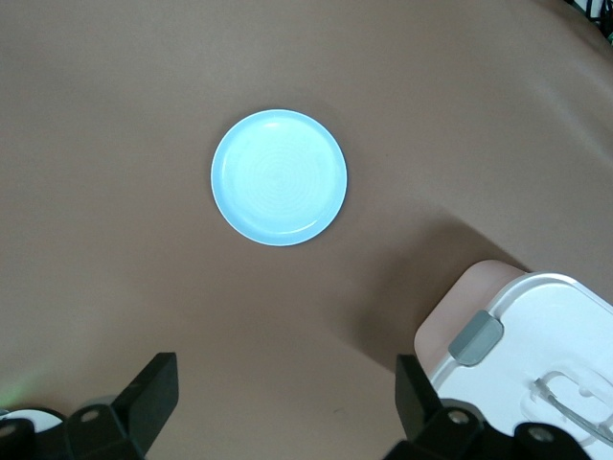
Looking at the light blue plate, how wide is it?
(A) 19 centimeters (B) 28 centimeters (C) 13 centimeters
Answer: A
